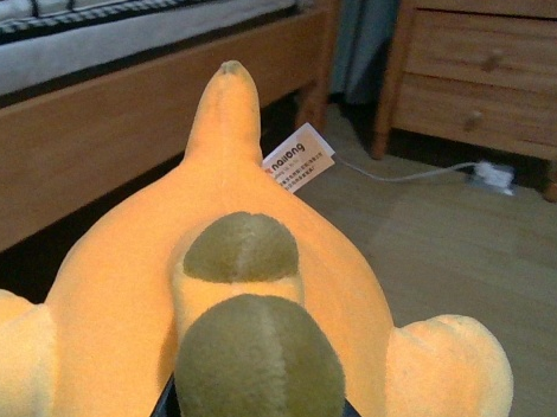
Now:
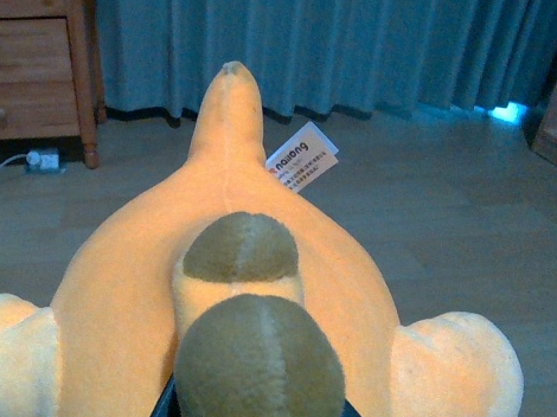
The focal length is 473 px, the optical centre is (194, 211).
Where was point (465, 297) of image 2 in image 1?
[462, 298]
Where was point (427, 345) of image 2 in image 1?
[418, 347]
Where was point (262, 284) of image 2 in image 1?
moved
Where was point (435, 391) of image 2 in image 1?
[426, 394]
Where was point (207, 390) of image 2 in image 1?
on the gripper
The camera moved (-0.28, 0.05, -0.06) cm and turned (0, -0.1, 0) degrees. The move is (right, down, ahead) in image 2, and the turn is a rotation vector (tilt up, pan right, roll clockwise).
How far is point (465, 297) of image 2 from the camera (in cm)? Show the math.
Match in image 1: (462, 298)
Lens distortion: small
With the camera's turn undone = (462, 298) rotated by (0, 0.1, 0) degrees = (463, 298)
Parallax in x = 463 − 465 = -2 px, too small to triangulate
Estimated depth ≈ 87.7 cm
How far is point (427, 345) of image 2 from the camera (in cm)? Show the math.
Match in image 1: (418, 347)
Lens distortion: small
With the camera's turn undone = (418, 347) rotated by (0, 0.1, 0) degrees = (419, 347)
Parallax in x = 419 − 427 = -8 px, too small to triangulate
Estimated depth ≈ 14.3 cm
